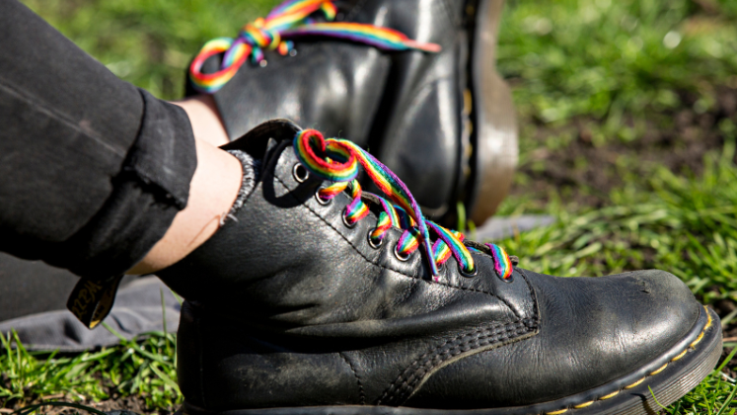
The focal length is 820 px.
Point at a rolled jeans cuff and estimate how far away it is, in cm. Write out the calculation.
Pixel: (136, 197)
Endpoints: (87, 278), (185, 114)
Span in the image = √((185 − 87)² + (278 − 114)²) = 191 px
Actual span ≈ 9.0 cm
Distance from the camera = focal length × actual span / span in the image = 820 × 9.0 / 191 = 38.6 cm
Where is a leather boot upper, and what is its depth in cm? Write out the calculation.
Pixel: (395, 311)
Endpoints: (162, 276), (691, 331)
Span in the image = √((691 − 162)² + (331 − 276)²) = 532 px
Actual span ≈ 28.5 cm
Distance from the camera = focal length × actual span / span in the image = 820 × 28.5 / 532 = 43.9 cm
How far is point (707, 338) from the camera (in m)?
0.465
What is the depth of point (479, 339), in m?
0.445
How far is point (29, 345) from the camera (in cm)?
55.1
